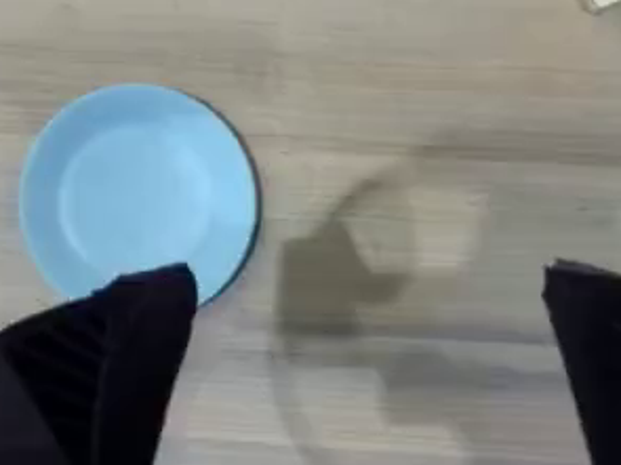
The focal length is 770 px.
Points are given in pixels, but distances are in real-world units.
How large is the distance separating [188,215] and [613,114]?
8.26 inches

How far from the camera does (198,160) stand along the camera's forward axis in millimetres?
375

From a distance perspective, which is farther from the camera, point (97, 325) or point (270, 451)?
point (270, 451)

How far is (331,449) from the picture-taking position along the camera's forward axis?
1.250 feet

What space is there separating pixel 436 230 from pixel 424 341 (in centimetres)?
5.5

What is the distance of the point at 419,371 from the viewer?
1.228 feet

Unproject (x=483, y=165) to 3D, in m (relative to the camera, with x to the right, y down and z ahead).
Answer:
(0.083, -0.033, 0.366)

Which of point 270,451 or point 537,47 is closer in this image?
point 537,47

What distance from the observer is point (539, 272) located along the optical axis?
14.40 inches

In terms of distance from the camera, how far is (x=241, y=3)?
0.37 metres

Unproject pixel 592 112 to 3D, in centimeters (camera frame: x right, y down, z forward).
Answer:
(13.5, -5.7, 35.9)

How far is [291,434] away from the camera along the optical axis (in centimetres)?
38.3

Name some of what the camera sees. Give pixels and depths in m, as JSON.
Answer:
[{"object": "blue plate", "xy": [139, 194], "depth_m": 0.380}]

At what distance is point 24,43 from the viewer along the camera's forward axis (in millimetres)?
386

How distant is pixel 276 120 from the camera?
37.5 cm

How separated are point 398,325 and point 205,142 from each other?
0.13m

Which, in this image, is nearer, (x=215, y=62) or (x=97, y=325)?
(x=97, y=325)

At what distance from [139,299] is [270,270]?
0.21 meters
